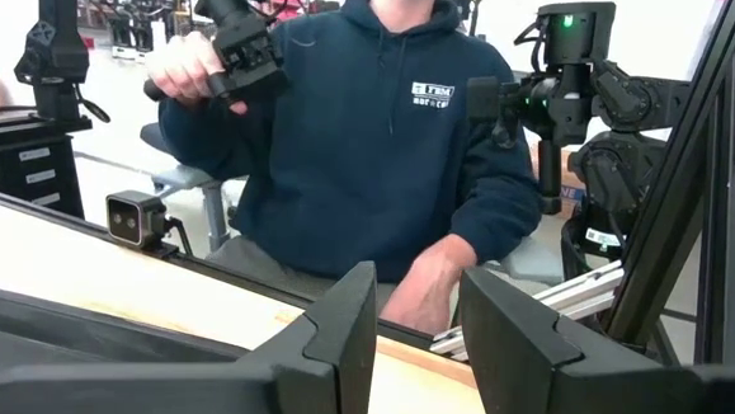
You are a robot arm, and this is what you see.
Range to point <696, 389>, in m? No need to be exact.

0.03

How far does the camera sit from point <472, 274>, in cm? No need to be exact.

9

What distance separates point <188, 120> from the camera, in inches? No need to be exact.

24

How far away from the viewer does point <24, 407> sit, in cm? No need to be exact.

4

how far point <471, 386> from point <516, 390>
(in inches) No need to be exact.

10

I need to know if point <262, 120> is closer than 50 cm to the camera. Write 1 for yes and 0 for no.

0

